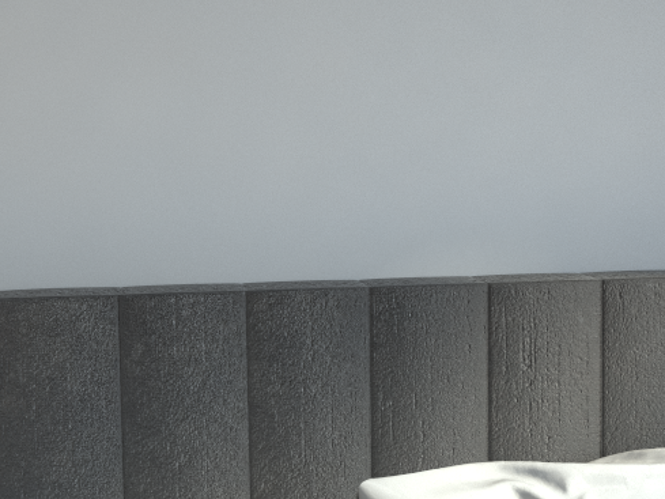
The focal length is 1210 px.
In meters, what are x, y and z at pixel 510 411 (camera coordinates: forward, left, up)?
(1.70, -0.25, -0.23)

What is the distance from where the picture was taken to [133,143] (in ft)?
5.77

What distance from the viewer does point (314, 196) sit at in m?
1.80

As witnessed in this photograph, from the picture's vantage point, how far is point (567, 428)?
1.71m

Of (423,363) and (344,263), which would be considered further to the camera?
(344,263)

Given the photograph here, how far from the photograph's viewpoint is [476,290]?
168cm

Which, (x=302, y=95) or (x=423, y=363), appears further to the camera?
(x=302, y=95)

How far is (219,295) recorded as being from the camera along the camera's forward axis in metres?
1.63

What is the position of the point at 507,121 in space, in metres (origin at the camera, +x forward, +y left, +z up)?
(1.83, -0.27, 0.20)

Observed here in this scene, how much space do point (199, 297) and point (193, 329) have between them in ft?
0.15

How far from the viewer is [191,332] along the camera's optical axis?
1625mm

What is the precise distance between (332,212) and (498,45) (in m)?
0.36

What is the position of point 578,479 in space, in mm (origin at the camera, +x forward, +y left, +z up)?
(1618, -331, -309)

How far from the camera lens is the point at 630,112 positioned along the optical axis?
1.86 meters

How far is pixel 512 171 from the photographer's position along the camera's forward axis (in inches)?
72.4

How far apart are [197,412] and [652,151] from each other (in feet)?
2.66

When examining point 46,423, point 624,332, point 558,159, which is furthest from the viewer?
point 558,159

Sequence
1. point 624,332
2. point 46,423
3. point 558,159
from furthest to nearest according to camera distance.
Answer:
point 558,159
point 624,332
point 46,423

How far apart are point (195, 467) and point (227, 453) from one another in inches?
1.8

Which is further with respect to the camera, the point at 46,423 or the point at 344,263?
the point at 344,263

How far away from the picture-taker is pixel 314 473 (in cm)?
166

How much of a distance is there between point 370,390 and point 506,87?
52 cm

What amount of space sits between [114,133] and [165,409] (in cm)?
41
